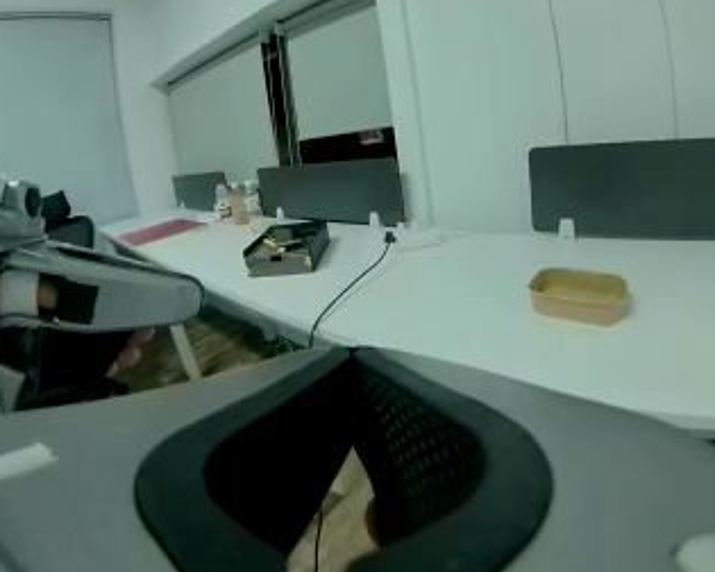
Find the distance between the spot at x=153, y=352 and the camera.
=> 6.8 feet
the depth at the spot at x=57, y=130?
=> 5.8 feet
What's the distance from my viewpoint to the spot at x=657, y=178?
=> 2.1 feet
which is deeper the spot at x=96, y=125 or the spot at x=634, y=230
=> The spot at x=96, y=125
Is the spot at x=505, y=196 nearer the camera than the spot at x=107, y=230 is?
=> Yes
